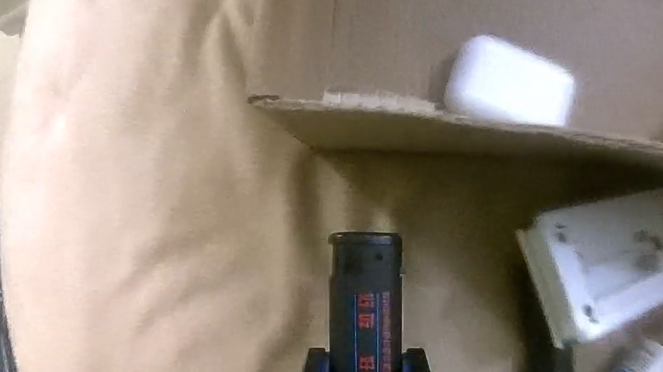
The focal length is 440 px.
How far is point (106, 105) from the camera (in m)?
0.18
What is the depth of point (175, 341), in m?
0.16
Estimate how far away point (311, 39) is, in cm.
14.8
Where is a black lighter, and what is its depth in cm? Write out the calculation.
Position in the image: (365, 332)
Edges: (331, 369), (400, 369)
Span in the image = 400 - 331 = 69 px
Actual span ≈ 1.8 cm
Distance from the camera = focal length * actual span / span in the image = 440 * 1.8 / 69 = 11.5 cm
